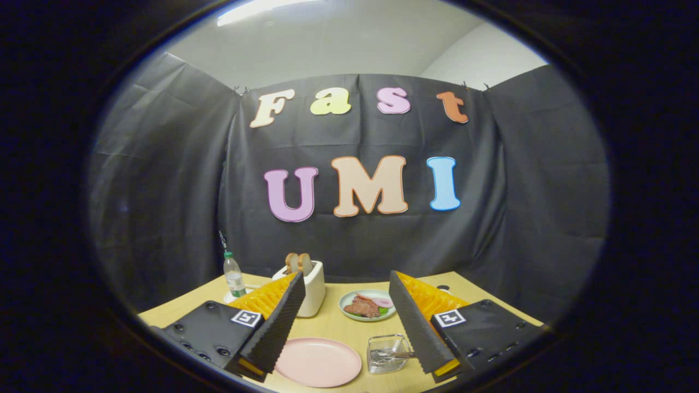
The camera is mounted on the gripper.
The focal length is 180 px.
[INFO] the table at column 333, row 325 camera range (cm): 41.1
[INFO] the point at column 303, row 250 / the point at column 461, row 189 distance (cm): 85.6
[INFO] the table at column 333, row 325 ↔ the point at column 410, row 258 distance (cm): 52.7
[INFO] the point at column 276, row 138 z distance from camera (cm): 87.2
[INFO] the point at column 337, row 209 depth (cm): 82.8
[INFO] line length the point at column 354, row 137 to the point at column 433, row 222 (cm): 60.8
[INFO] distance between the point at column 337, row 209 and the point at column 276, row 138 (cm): 57.3
